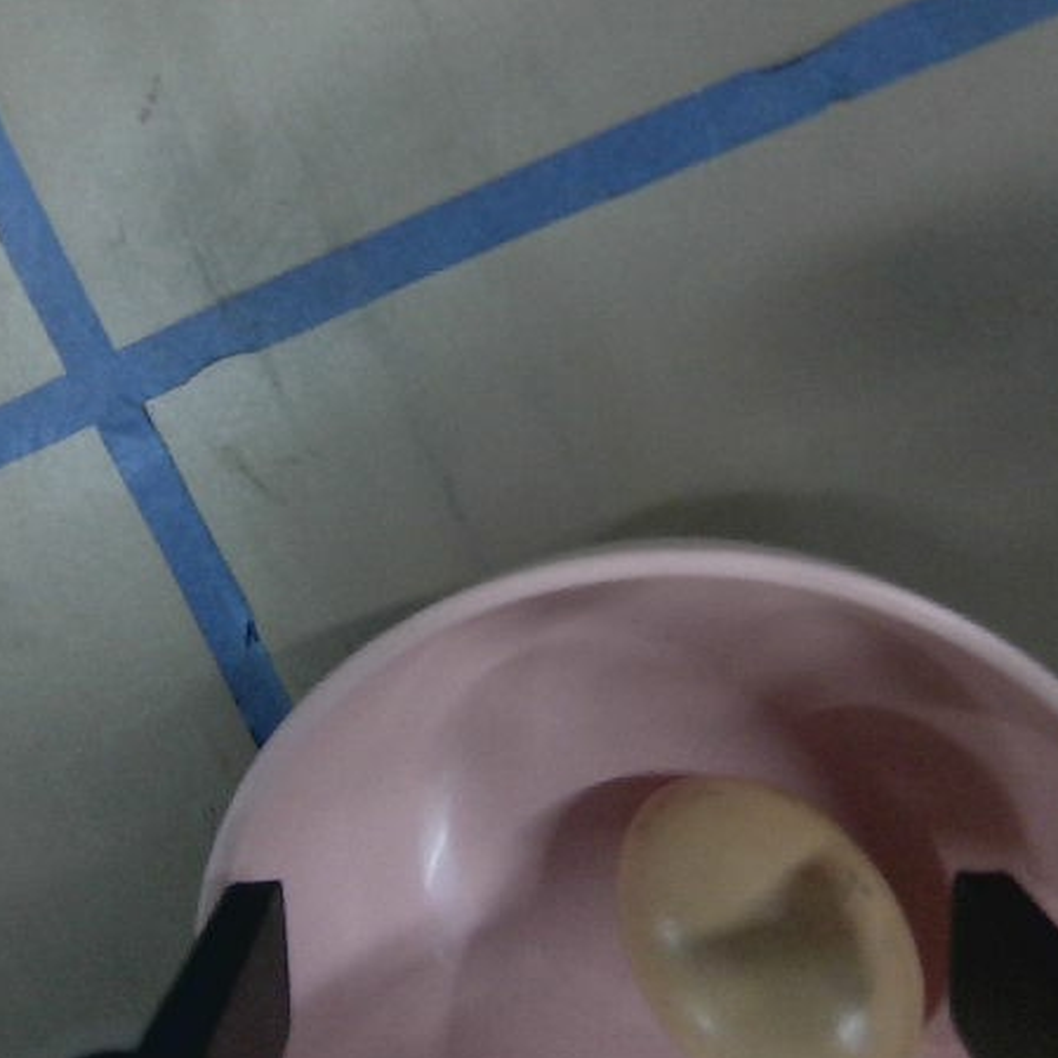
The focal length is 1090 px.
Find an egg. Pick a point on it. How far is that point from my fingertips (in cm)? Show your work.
Where the fingertips would meet: pixel (608, 901), depth: about 16.0 cm
Egg: pixel (771, 924), depth: about 16.6 cm
Forward = object depth - fingertip depth = 16.6 - 16.0 = 0.6 cm
Right of the fingertips: about 2.5 cm
Down from the fingertips: about 0.5 cm
Straight-line distance = sqrt(forward^2 + right^2 + down^2) = sqrt(0.6^2 + 2.5^2 + 0.5^2) = 2.6 cm
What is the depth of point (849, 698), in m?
0.176
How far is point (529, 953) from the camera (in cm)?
19.8
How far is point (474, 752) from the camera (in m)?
0.192
